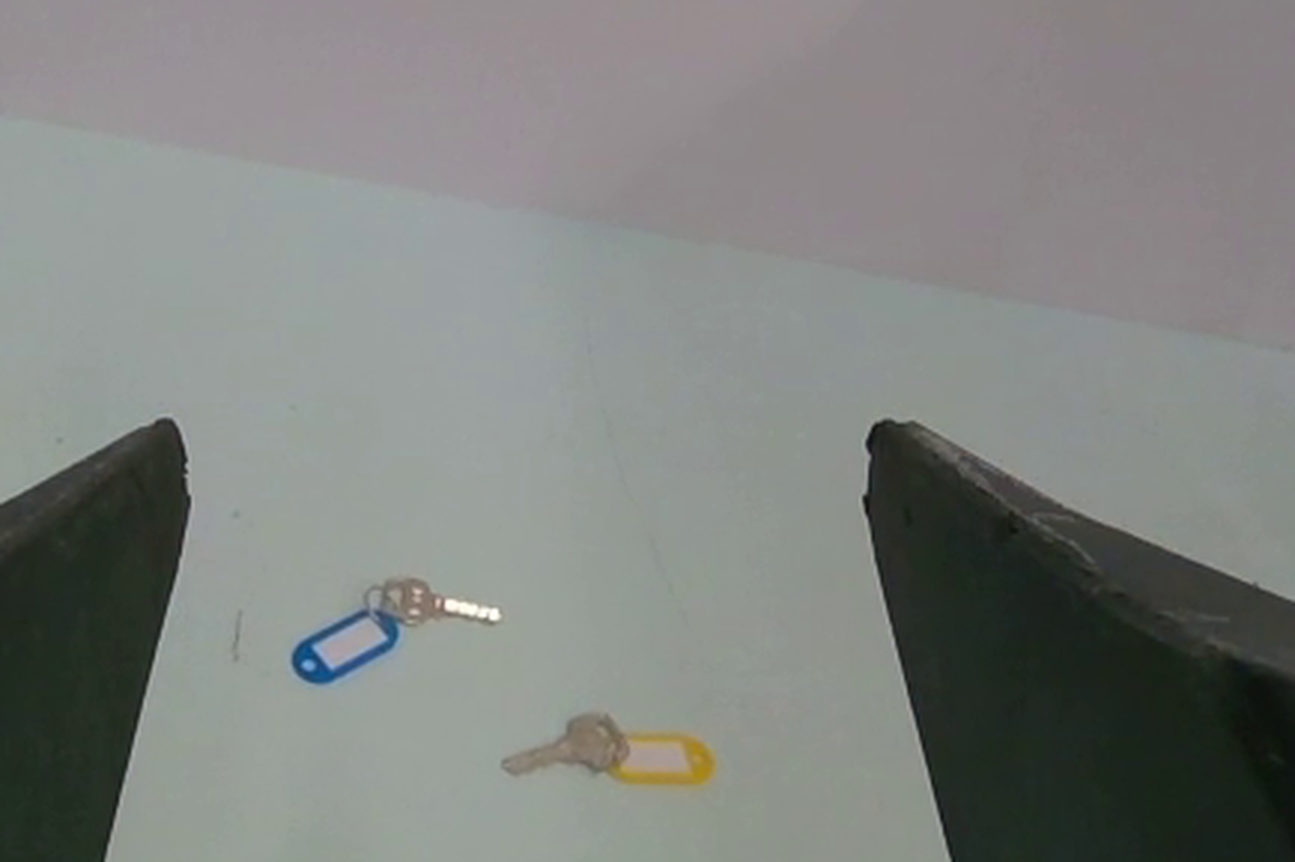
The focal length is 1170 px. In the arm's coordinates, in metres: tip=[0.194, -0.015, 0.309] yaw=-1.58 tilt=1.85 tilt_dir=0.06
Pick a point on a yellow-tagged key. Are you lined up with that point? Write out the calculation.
Yellow-tagged key: pixel (660, 756)
Going straight down, the gripper lands: below the image
Gap right in the image ~ 0.132 m
Gap up in the image ~ 0.182 m
Image right, in the arm's axes = (cos(yaw), sin(yaw)) = (cos(-1.58), sin(-1.58)) = (-0.009, -1.000)
Image up, in the arm's axes = (-sin(yaw), cos(yaw)) = (1.000, -0.009)
Move = gap right * image right + gap up * image up = 0.132 * (-0.009, -1.000) + 0.182 * (1.000, -0.009) = (0.181, -0.134) m
Goal = tip + move = (0.194, -0.015) + (0.181, -0.134) = (0.375, -0.149) m
Distance to move = sqrt(0.181**2 + (-0.134)**2) = 0.225 m
Lined up (within 0.02 m)? 0.225 >= 0.02, so no
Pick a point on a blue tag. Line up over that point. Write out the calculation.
Blue tag: pixel (362, 636)
Going straight down, the gripper lands: below the image
Gap right in the image ~ 0.002 m
Gap up in the image ~ 0.216 m
Image right, in the arm's axes = (cos(yaw), sin(yaw)) = (cos(-1.58), sin(-1.58)) = (-0.009, -1.000)
Image up, in the arm's axes = (-sin(yaw), cos(yaw)) = (1.000, -0.009)
Move = gap right * image right + gap up * image up = 0.002 * (-0.009, -1.000) + 0.216 * (1.000, -0.009) = (0.216, -0.004) m
Goal = tip + move = (0.194, -0.015) + (0.216, -0.004) = (0.410, -0.019) m
Distance to move = sqrt(0.216**2 + (-0.004)**2) = 0.216 m
Lined up before moving (within 0.02 m)? 0.216 >= 0.02, so no
